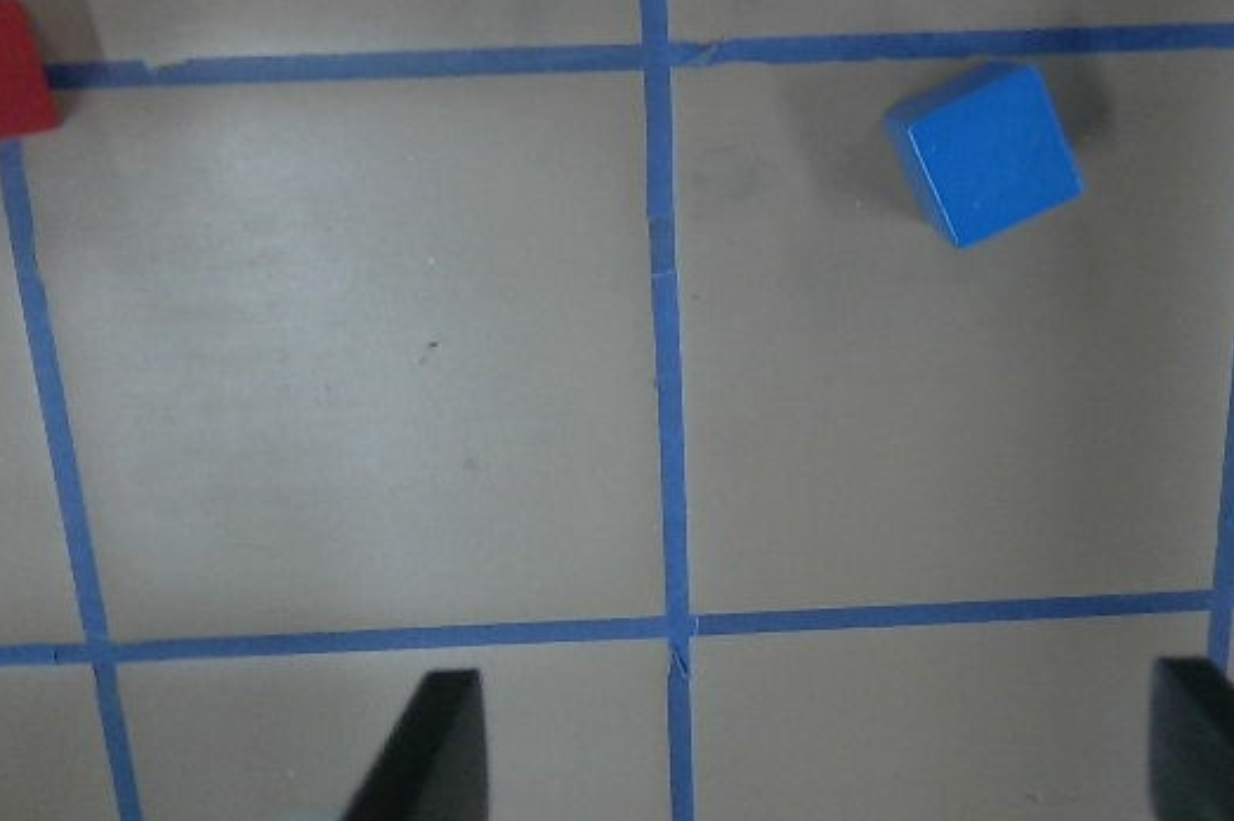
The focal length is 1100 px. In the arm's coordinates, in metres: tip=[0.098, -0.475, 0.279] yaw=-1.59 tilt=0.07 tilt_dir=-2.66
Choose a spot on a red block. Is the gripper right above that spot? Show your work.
Red block: pixel (8, 90)
Going straight down, the gripper lands at: (735, 314)
Offset right in the image: about -0.254 m
Offset up in the image: about 0.095 m
Image right, in the arm's axes = (cos(yaw), sin(yaw)) = (cos(-1.59), sin(-1.59)) = (-0.019, -1.000)
Image up, in the arm's axes = (-sin(yaw), cos(yaw)) = (1.000, -0.019)
Move = offset right * image right + offset up * image up = -0.254 * (-0.019, -1.000) + 0.095 * (1.000, -0.019) = (0.100, 0.252) m
Goal = tip + move = (0.098, -0.475) + (0.100, 0.252) = (0.198, -0.223) m
Distance to move = sqrt(0.100^2 + 0.252^2) = 0.271 m
Lined up (within 0.02 m)? 0.271 >= 0.02, so no
